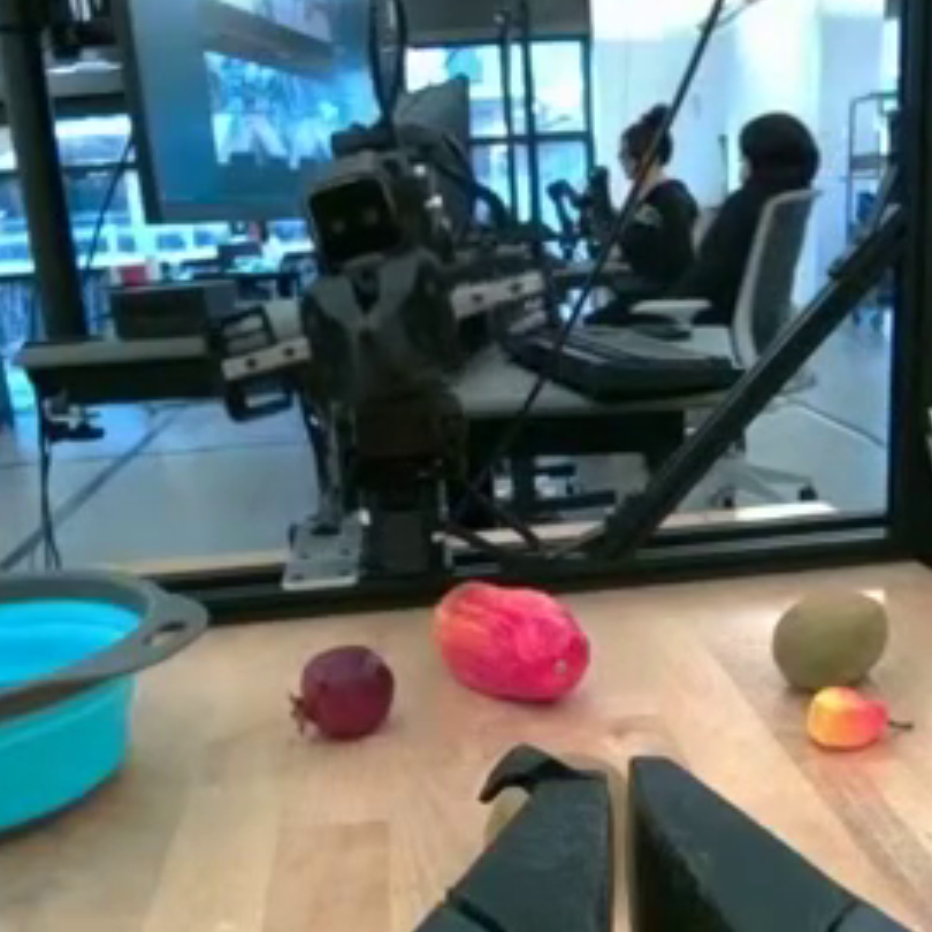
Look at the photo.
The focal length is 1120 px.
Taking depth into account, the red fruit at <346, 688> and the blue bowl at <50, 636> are 16 centimetres apart.
